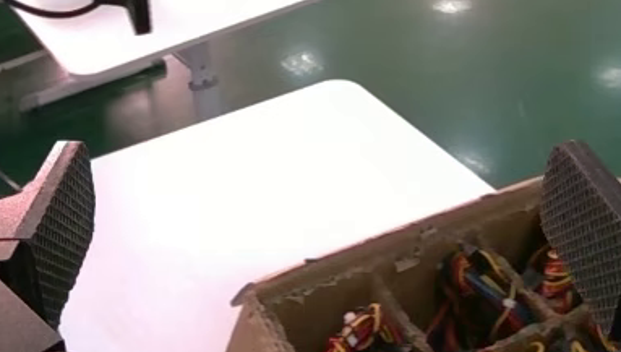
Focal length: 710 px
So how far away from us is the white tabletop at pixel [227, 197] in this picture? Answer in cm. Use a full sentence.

The range from the camera to the white tabletop at pixel [227, 197] is 99.4 cm.

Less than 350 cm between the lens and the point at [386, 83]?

yep

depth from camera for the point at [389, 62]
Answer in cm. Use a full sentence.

The range from the camera to the point at [389, 62] is 249.1 cm.

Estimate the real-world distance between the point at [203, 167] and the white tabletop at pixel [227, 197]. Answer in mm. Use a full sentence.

From the point at [203, 167] to the white tabletop at pixel [227, 197] it is 83 mm.

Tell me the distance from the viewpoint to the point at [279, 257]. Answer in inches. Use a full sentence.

The point at [279, 257] has a depth from the camera of 35.5 in.

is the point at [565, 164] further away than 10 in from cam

nope

